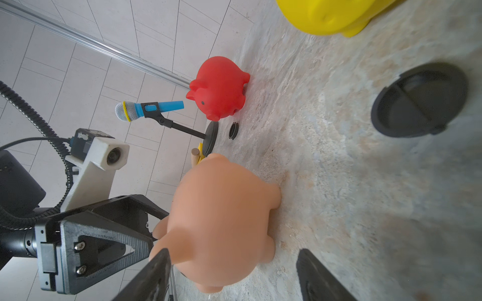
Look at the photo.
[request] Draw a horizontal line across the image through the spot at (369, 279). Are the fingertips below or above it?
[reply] Above
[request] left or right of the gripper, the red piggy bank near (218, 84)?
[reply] Left
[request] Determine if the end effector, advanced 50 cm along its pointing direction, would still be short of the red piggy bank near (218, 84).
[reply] Nope
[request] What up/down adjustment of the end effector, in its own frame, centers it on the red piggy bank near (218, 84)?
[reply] 6.3 cm up
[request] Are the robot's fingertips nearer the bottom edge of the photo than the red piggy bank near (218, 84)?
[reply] Yep
